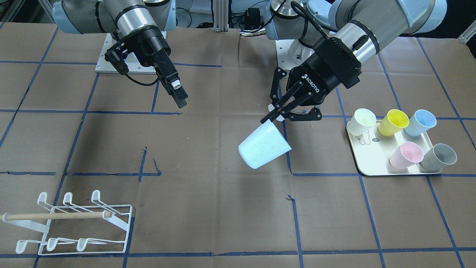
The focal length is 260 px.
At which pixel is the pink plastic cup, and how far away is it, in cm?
(408, 153), 87.8 cm
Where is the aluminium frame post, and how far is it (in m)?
(220, 8), 1.092 m
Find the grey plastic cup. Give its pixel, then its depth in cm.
(435, 159), 84.8 cm
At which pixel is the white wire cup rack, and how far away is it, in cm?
(99, 227), 75.0 cm
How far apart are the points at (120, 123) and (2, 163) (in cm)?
37.1
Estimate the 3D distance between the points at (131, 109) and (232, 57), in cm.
47.3
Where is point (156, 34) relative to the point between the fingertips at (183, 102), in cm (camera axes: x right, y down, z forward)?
-5.0, -14.2, -3.6
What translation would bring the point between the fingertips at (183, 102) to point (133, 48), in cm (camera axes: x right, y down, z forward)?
-10.2, -11.3, -2.8
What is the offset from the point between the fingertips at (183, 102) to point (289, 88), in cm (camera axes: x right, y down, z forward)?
21.9, -1.0, -11.6
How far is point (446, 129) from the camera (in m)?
0.989
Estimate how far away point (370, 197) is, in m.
0.837
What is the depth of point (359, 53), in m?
0.432
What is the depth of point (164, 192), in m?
0.815
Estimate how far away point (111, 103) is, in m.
0.974
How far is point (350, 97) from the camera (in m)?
1.040
